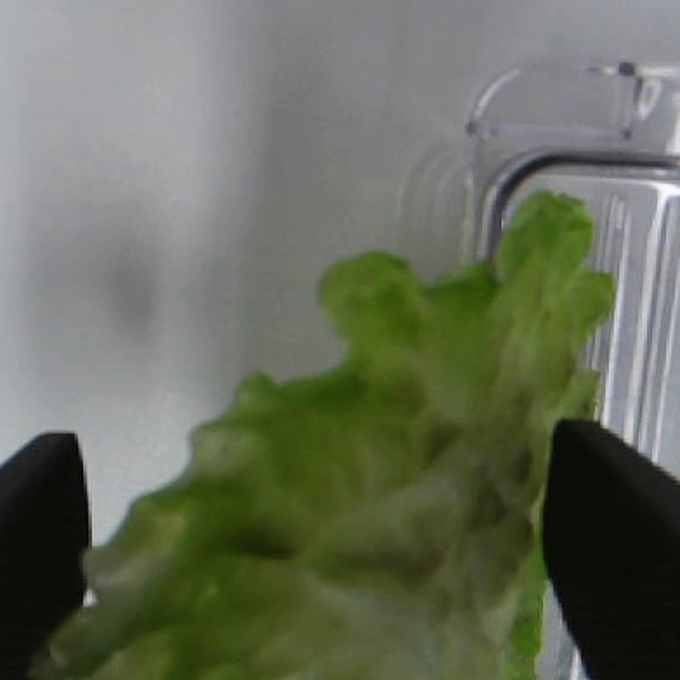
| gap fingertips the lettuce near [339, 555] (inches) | 1.1 |
